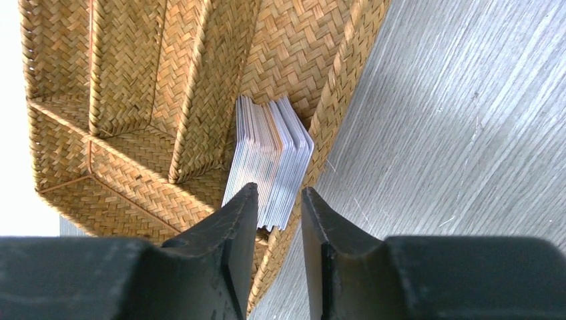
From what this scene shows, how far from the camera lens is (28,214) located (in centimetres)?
38.1

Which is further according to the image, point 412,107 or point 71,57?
point 71,57

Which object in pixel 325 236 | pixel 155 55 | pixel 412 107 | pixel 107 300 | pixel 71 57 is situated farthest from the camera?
pixel 71 57

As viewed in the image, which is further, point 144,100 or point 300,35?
point 144,100

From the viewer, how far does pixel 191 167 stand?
0.216 metres

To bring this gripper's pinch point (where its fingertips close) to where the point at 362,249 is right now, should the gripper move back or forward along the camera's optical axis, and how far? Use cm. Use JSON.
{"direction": "back", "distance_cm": 7.6}

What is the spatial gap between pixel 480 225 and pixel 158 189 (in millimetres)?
283

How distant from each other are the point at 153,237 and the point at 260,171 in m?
0.189

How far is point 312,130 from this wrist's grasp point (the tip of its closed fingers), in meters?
0.037

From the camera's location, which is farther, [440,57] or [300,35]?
[300,35]

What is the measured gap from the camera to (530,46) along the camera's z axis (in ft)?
0.509

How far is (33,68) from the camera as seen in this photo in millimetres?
238

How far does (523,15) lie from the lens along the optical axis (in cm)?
15.3

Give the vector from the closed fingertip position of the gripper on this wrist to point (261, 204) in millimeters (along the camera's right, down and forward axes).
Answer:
(-9, 7, 10)

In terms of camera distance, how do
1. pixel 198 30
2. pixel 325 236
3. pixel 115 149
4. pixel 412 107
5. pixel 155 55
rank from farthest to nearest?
1. pixel 155 55
2. pixel 115 149
3. pixel 412 107
4. pixel 198 30
5. pixel 325 236

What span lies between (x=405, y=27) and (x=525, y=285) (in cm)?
17.9

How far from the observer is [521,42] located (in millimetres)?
156

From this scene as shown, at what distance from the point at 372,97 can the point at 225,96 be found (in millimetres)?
105

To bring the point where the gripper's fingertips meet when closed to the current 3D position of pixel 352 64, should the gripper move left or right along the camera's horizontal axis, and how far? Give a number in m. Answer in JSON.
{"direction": "right", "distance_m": 0.039}

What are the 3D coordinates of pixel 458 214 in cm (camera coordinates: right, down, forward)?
(11.7, 3.6, 19.3)

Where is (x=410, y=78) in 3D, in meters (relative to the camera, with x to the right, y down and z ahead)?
(0.080, -0.053, 0.182)

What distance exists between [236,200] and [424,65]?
5.62 inches

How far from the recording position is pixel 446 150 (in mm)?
186

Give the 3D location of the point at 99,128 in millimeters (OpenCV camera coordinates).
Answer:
(-146, -26, 226)

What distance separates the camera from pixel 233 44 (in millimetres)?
195

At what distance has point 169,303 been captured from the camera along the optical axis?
44 mm

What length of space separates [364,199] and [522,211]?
0.317ft
